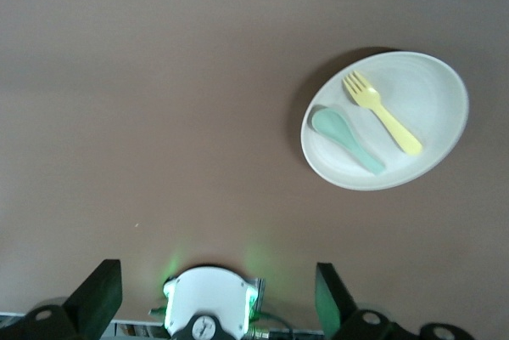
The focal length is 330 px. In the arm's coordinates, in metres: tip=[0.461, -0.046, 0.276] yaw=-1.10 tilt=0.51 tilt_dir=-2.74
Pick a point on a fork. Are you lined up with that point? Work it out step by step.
Fork: pixel (359, 87)
Where the gripper would land: (239, 76)
Gap right in the image ≈ 0.145 m
Gap up in the image ≈ -0.013 m
Image right, in the arm's axes = (cos(yaw), sin(yaw)) = (cos(-1.10), sin(-1.10)) = (0.454, -0.891)
Image up, in the arm's axes = (-sin(yaw), cos(yaw)) = (0.891, 0.454)
Move = gap right × image right + gap up × image up = 0.145 × (0.454, -0.891) + (-0.013) × (0.891, 0.454) = (0.054, -0.135) m
Target = tip + move = (0.461, -0.046) + (0.054, -0.135) = (0.515, -0.181) m
Length of the move = √(0.054² + (-0.135)²) = 0.145 m
Lined up (within 0.02 m)? 0.145 ≥ 0.02, so no
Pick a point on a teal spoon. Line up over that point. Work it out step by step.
Teal spoon: pixel (328, 122)
Where the gripper would land: (239, 76)
Gap right in the image ≈ 0.114 m
Gap up in the image ≈ -0.059 m
Image right, in the arm's axes = (cos(yaw), sin(yaw)) = (cos(-1.10), sin(-1.10)) = (0.454, -0.891)
Image up, in the arm's axes = (-sin(yaw), cos(yaw)) = (0.891, 0.454)
Move = gap right × image right + gap up × image up = 0.114 × (0.454, -0.891) + (-0.059) × (0.891, 0.454) = (-0.001, -0.128) m
Target = tip + move = (0.461, -0.046) + (-0.001, -0.128) = (0.460, -0.174) m
Length of the move = √((-0.001)² + (-0.128)²) = 0.128 m
Lined up before moving (within 0.02 m)? 0.128 ≥ 0.02, so no
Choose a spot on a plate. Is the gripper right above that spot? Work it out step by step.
Plate: pixel (419, 87)
Where the gripper would land: (239, 76)
Gap right in the image ≈ 0.219 m
Gap up in the image ≈ -0.015 m
Image right, in the arm's axes = (cos(yaw), sin(yaw)) = (cos(-1.10), sin(-1.10)) = (0.454, -0.891)
Image up, in the arm's axes = (-sin(yaw), cos(yaw)) = (0.891, 0.454)
Move = gap right × image right + gap up × image up = 0.219 × (0.454, -0.891) + (-0.015) × (0.891, 0.454) = (0.086, -0.202) m
Target = tip + move = (0.461, -0.046) + (0.086, -0.202) = (0.547, -0.248) m
Length of the move = √(0.086² + (-0.202)²) = 0.220 m
Lined up (within 0.02 m)? 0.220 ≥ 0.02, so no
